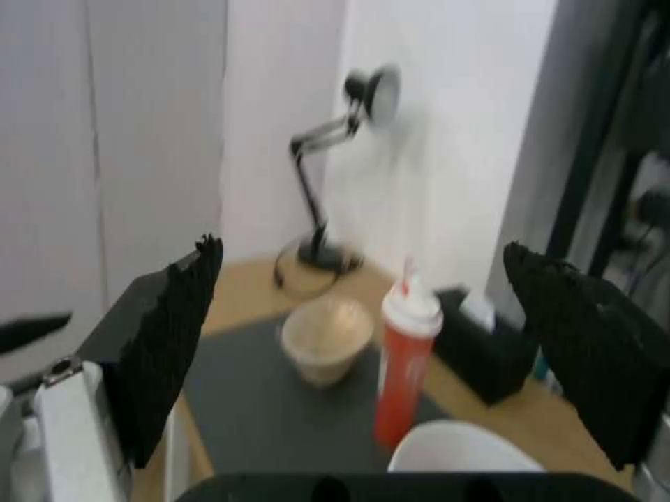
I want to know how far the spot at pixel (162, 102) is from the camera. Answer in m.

1.082 metres

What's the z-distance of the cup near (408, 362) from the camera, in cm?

48.8 centimetres

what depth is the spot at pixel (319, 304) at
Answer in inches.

28.3 inches

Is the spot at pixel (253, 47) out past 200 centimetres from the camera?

no

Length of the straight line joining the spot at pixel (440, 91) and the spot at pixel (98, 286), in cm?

116.7 centimetres

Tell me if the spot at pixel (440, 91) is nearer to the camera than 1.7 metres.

yes

